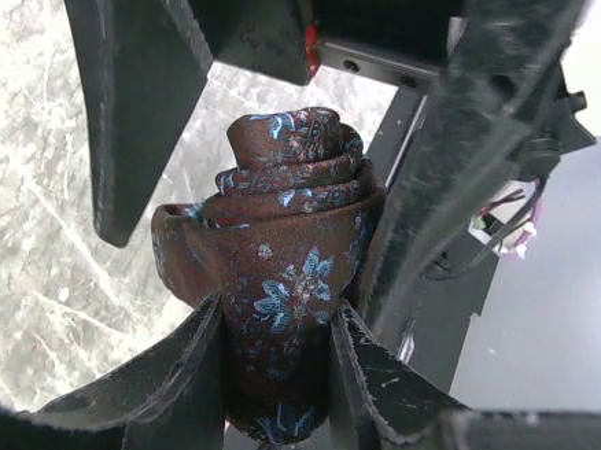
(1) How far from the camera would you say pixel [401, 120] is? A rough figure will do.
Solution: Maybe 20 in.
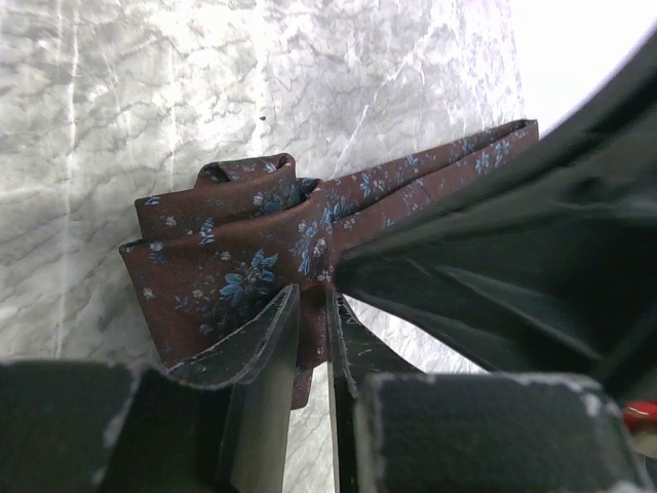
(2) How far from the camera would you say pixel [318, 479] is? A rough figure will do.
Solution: Maybe 8 in.
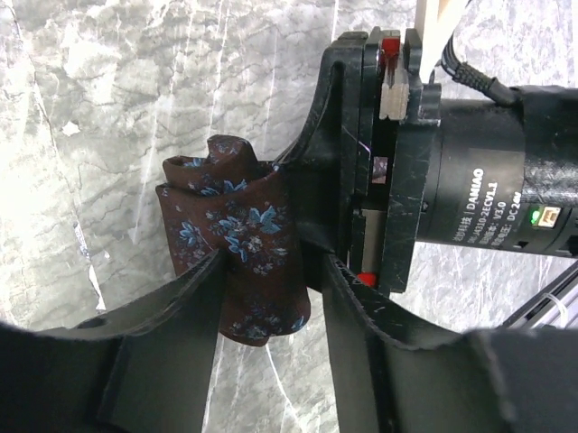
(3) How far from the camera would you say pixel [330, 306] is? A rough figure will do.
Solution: Maybe 5 in.
